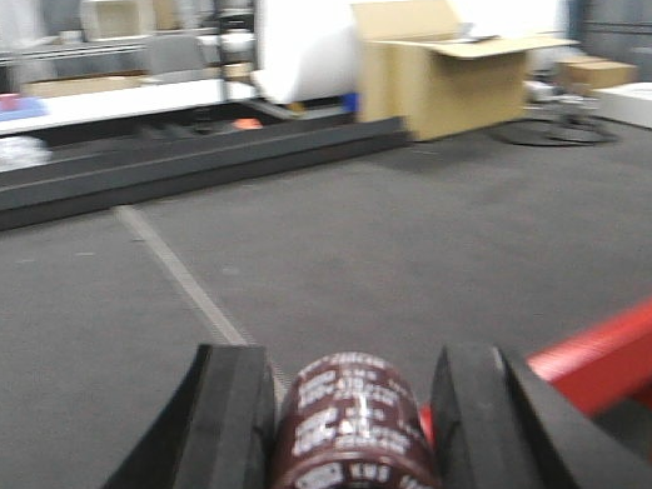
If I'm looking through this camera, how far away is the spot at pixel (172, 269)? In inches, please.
40.0
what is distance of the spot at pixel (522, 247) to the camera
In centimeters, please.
100.9
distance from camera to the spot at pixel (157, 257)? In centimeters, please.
108.1
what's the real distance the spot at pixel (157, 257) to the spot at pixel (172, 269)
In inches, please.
3.1
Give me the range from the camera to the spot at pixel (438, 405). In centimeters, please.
10.8
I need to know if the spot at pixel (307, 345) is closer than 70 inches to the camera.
Yes
